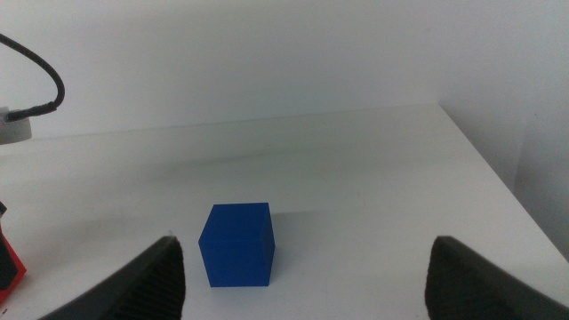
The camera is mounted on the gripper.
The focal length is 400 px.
<question>fingers to the blue cube at x=236, y=243 how far
(Unit: centimeters) Roughly is fine. Write numbers in words.</question>
<answer>nineteen centimetres</answer>
